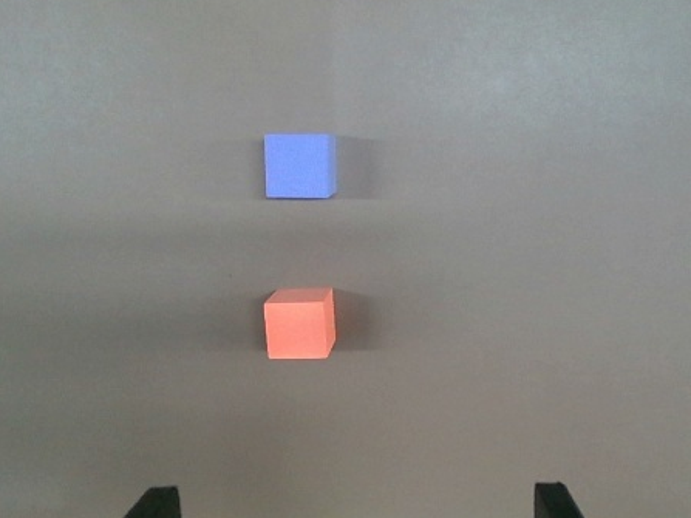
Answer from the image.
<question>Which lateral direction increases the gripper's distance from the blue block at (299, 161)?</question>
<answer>right</answer>
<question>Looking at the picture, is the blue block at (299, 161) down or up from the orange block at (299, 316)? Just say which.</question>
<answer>up</answer>
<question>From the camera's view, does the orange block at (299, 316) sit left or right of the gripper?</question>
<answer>left</answer>
